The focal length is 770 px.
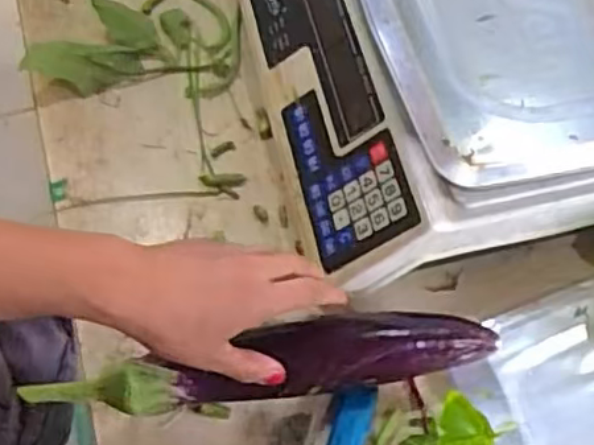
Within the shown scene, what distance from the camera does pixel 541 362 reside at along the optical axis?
21.25 inches

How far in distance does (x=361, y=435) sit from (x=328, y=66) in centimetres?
26.0

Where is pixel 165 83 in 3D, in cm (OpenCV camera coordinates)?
(-11.1, -11.7, 63.9)

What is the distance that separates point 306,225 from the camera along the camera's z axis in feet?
1.90

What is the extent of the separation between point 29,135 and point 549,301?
117.1 cm

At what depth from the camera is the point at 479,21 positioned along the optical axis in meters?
0.55

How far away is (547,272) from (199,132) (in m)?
0.29

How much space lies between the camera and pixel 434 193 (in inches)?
19.91

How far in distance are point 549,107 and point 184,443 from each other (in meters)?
0.33

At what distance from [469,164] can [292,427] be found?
206 mm

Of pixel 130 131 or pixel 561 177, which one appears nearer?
pixel 561 177

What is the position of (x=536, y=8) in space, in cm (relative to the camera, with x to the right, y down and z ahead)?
(18.0, -16.0, 55.6)

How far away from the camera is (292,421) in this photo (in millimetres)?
525

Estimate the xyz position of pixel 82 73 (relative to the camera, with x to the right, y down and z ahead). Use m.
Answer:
(-0.175, -0.122, 0.618)

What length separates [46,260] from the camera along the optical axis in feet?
1.35

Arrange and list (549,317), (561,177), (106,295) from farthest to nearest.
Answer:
(549,317) > (561,177) > (106,295)

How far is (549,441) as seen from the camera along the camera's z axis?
1.716 ft

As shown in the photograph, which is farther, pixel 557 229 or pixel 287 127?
pixel 287 127

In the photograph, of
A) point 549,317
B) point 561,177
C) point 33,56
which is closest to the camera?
point 561,177

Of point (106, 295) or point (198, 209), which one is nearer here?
point (106, 295)

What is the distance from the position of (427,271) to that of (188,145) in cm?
21.0

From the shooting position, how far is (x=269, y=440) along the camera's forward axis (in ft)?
1.71

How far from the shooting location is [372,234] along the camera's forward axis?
0.52m
